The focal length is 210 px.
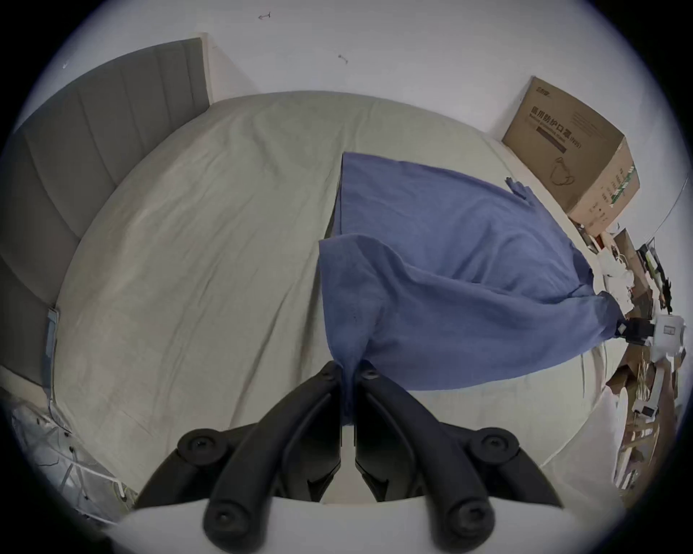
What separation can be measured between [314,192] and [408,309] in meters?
0.193

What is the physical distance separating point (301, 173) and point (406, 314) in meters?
0.248

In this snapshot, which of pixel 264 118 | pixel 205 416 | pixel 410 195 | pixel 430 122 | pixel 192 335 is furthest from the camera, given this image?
pixel 430 122

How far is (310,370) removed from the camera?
0.157 metres

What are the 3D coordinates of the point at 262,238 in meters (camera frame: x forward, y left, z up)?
(0.214, 0.093, 0.044)

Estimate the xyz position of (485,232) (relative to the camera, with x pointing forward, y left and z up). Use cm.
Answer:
(25.7, -20.7, 6.9)

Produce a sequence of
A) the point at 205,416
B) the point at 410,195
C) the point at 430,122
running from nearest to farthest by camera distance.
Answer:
the point at 205,416 < the point at 410,195 < the point at 430,122

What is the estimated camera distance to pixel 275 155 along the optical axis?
11.88 inches

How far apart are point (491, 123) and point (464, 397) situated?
1.265 m

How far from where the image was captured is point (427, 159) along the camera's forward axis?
362mm

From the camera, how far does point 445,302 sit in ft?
0.593

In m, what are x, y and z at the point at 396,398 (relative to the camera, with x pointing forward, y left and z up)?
(0.070, -0.019, -0.047)

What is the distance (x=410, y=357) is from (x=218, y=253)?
0.221 metres

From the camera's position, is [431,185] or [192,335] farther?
[431,185]

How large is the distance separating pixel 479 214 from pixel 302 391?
1.137 feet

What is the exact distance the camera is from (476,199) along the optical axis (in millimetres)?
306

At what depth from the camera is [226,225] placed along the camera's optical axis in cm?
21.6

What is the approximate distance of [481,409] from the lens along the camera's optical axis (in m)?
0.152

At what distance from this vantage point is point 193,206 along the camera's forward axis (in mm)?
228

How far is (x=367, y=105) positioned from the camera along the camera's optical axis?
545mm

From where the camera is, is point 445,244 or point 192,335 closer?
point 192,335

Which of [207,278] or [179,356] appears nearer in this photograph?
[179,356]

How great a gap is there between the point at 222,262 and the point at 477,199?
40.7cm
